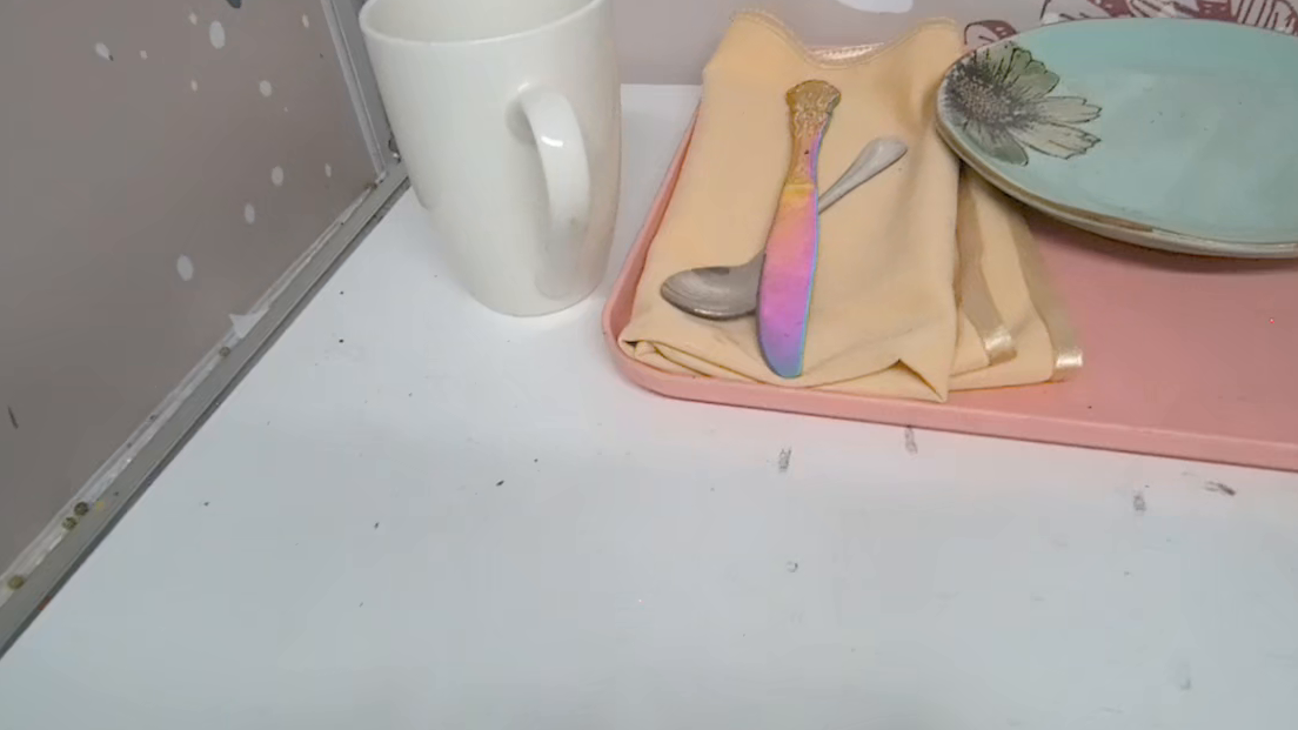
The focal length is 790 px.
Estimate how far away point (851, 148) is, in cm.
35.9
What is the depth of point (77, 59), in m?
0.311
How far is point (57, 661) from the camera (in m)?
0.215
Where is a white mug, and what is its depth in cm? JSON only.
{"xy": [524, 37], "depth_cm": 22.7}
